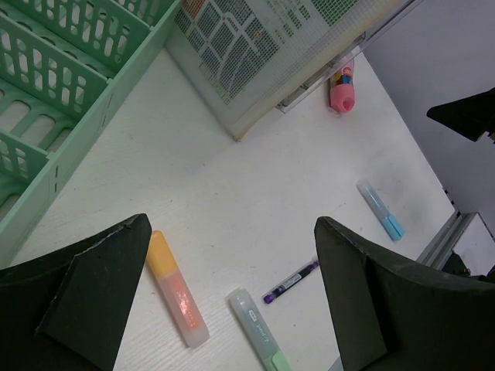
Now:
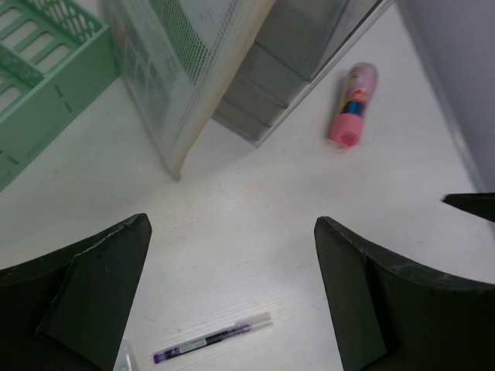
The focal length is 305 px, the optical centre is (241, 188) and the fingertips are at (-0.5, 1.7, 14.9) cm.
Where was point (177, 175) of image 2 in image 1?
[239, 138]
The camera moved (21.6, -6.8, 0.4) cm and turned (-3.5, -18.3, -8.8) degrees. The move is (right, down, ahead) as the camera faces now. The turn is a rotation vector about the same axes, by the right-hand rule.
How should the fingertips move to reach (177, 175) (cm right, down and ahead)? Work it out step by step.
In image 1: (239, 138)
Lens distortion: small
With the camera's turn undone = (239, 138) rotated by (3.5, 18.3, 8.8) degrees = (350, 123)
Disparity in x = 350 - 177 = 173 px
Pixels from centre = 350 - 241 = 109 px
Depth = (focal length × move right - pixels from centre × move ahead) / disparity = (305 × 21.6 - 109 × 0.4) / 173 = (6588 - 43.6) / 173 = 6544.4 / 173 = 37.8 cm
Right of the camera = (x - centre x) × depth / focal length = (177 - 241) × 37.8 / 305 = -7.9 cm
Down from the camera = (y - centre y) × depth / focal length = (175 - 188) × 37.8 / 305 = -1.6 cm
From the fingertips = (right, down, depth) - fingertips = (-7.9, -1.6, 37.8) - (-0.5, 1.7, 14.9) = (-7.4, -3.3, 22.9) cm
Would the fingertips close on that exact spot? no
